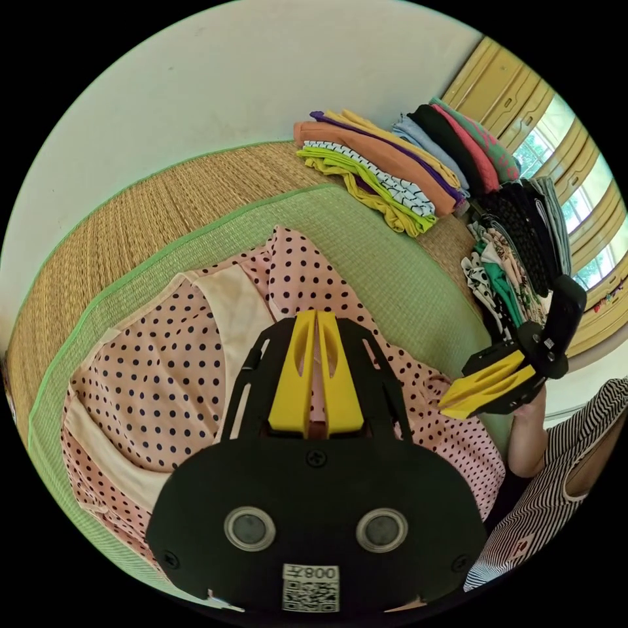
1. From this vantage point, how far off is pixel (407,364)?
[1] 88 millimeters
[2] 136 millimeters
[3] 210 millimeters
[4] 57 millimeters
[3]
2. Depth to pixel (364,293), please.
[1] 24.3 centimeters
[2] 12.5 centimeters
[1]
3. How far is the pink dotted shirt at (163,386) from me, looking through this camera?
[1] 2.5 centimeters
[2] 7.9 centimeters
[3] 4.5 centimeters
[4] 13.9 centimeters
[4]
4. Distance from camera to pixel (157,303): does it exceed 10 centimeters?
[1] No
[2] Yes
[2]
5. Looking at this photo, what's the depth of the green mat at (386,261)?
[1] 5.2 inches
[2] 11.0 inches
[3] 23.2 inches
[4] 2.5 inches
[2]
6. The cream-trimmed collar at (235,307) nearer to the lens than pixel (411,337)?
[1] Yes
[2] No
[1]
